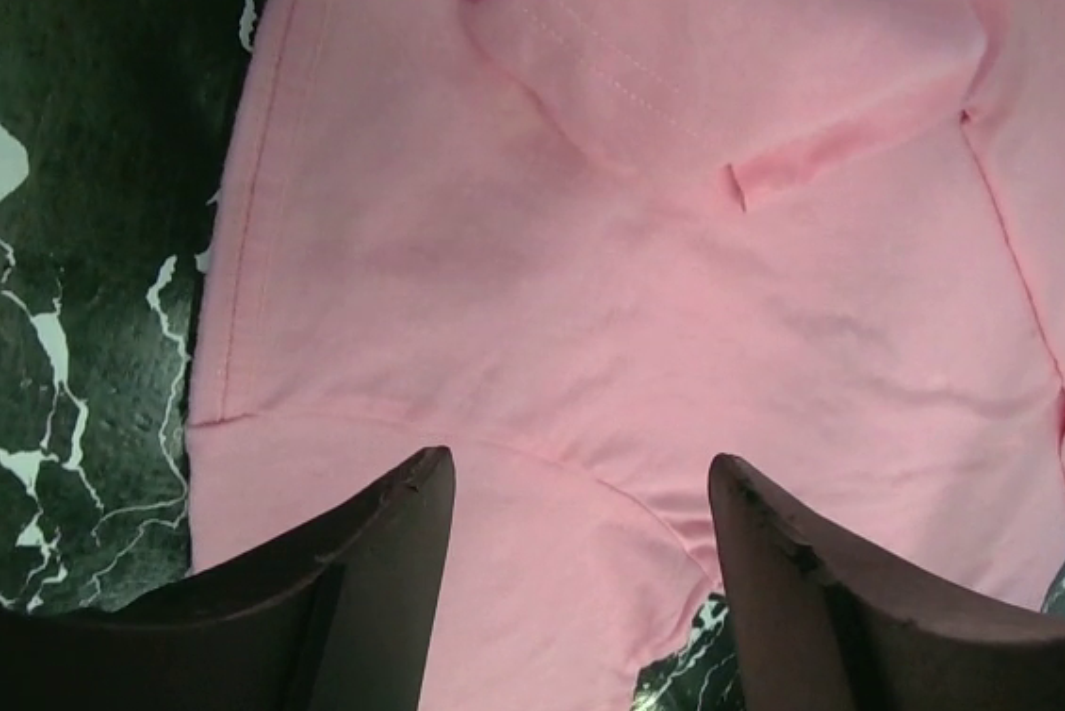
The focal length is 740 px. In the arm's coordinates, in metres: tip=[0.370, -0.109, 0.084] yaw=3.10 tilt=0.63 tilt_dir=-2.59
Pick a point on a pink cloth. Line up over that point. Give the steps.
Pink cloth: at (607, 198)
Spot straight below the gripper: (447, 325)
Error right in the picture ≈ 0.051 m
Error up in the picture ≈ 0.028 m
Picture right, in the arm's axes = (cos(yaw), sin(yaw)) = (cos(3.10), sin(3.10)) = (-0.999, 0.042)
Picture up, in the arm's axes = (-sin(yaw), cos(yaw)) = (-0.042, -0.999)
Move = error right × picture right + error up × picture up = 0.051 × (-0.999, 0.042) + 0.028 × (-0.042, -0.999) = (-0.052, -0.026) m
Target = tip + move = (0.370, -0.109) + (-0.052, -0.026) = (0.318, -0.135) m
Length of the move = √((-0.052)² + (-0.026)²) = 0.058 m
Lined up already (within 0.02 m)? 0.058 ≥ 0.02, so no
